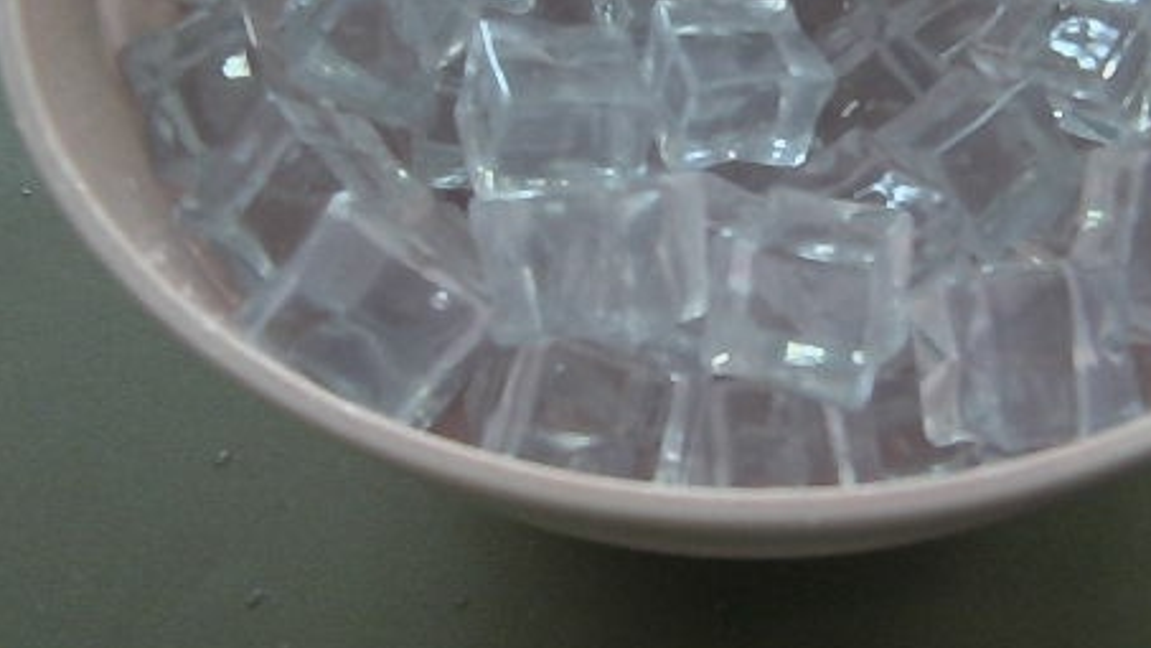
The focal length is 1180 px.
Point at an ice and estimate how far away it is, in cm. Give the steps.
Pixel: (743, 82)
Endpoints: (652, 82), (832, 78)
Size in pixels = sqrt((832 - 652)^2 + (82 - 78)^2) = 180 px
True size ≈ 2.9 cm
Depth = focal length * true size / size in pixels = 1180 * 2.9 / 180 = 19.0 cm
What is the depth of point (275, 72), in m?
0.171
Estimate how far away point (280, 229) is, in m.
0.158
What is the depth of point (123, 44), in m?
0.169
